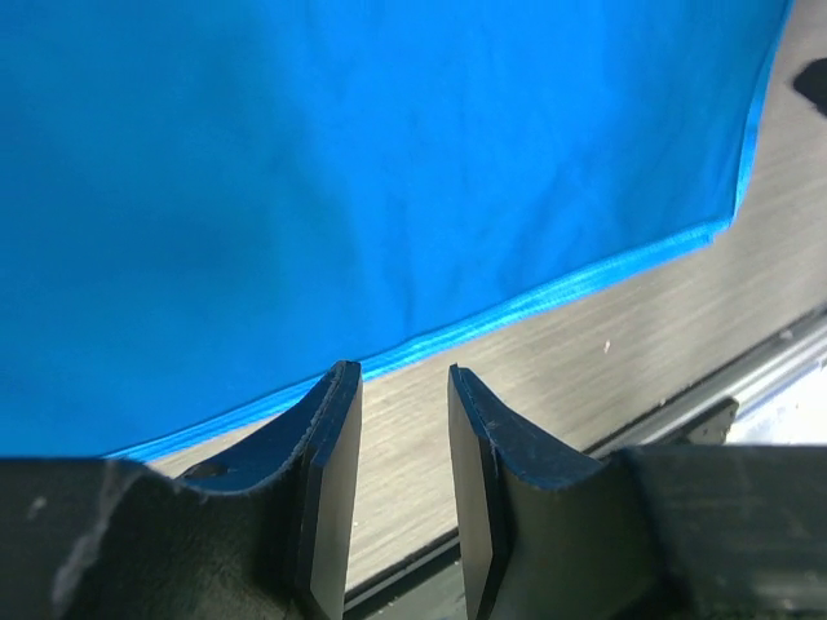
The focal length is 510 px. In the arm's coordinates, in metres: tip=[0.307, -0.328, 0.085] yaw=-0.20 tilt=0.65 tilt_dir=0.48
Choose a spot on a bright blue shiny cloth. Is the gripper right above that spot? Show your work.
Bright blue shiny cloth: at (256, 193)
Spot straight below the gripper: (316, 289)
Offset right in the image ≈ -0.019 m
Offset up in the image ≈ 0.041 m
Image right, in the arm's axes = (cos(yaw), sin(yaw)) = (cos(-0.20), sin(-0.20)) = (0.980, -0.199)
Image up, in the arm's axes = (-sin(yaw), cos(yaw)) = (0.199, 0.980)
Move = offset right × image right + offset up × image up = -0.019 × (0.980, -0.199) + 0.041 × (0.199, 0.980) = (-0.010, 0.044) m
New position = tip + move = (0.307, -0.328) + (-0.010, 0.044) = (0.297, -0.284) m
Distance to move = √((-0.010)² + 0.044²) = 0.045 m
Lined up (within 0.02 m)? 0.045 ≥ 0.02, so no
